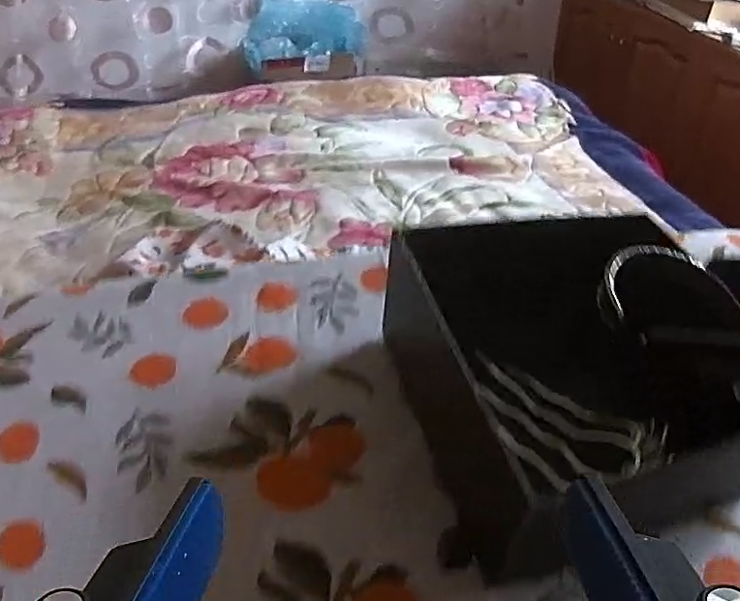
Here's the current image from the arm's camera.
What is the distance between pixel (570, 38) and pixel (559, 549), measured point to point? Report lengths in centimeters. ~224.0 cm
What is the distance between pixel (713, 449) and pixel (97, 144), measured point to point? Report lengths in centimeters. ~118.7 cm
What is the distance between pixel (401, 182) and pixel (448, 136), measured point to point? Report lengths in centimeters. ~24.0 cm
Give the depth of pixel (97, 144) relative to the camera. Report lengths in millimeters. I'd say 1080 mm.
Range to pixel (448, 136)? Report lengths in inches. About 45.8 in.
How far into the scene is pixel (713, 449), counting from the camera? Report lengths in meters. Pixel (713, 449) sits about 0.155 m away.
